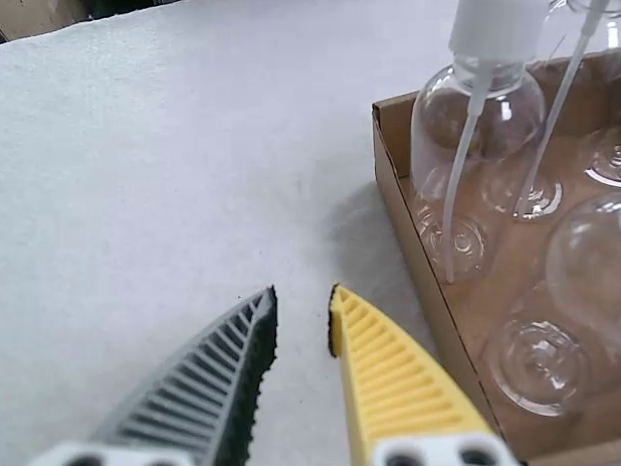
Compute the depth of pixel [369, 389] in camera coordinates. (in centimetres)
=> 9.7 centimetres
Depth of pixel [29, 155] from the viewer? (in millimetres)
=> 305 millimetres
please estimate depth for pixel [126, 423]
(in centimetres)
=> 8.2 centimetres
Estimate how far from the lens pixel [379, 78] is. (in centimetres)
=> 30.6 centimetres
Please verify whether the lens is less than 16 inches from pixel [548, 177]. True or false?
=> true
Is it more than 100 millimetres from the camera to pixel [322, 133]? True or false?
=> true
